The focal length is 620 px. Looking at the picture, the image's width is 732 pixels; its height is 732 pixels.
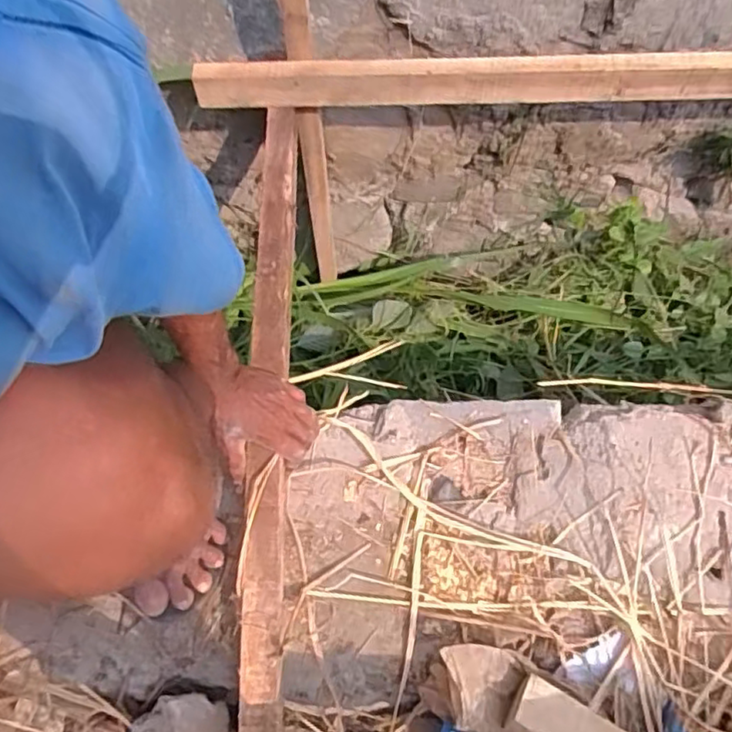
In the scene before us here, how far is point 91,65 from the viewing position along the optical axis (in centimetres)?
18.4

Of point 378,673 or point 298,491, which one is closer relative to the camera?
point 378,673

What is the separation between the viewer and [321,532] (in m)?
0.715

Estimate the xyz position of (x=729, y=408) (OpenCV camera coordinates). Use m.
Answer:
(0.470, 0.056, 0.809)

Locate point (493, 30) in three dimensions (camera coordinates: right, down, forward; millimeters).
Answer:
(208, -548, 1015)

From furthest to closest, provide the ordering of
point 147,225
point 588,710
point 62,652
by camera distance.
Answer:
point 62,652
point 588,710
point 147,225

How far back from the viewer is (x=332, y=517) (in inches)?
28.49

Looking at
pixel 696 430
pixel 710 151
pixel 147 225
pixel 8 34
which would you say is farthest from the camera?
pixel 710 151

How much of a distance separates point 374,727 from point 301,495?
10.29 inches

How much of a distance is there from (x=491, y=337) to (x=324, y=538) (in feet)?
2.619

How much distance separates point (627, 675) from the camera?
632mm

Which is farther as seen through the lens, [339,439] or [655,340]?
[655,340]

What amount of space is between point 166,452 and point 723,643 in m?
0.649

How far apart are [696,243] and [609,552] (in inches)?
40.93

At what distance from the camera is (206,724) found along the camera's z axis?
0.607m

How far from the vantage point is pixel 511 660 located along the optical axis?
24.55 inches

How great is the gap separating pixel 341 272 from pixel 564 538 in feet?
3.045

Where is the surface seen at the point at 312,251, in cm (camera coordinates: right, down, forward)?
(-12.1, -25.6, 137.8)

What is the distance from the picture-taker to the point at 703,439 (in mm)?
770

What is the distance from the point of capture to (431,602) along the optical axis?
0.669 metres

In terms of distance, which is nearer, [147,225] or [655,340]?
[147,225]

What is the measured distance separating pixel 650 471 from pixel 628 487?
40 millimetres

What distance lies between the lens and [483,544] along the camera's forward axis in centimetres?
69.5
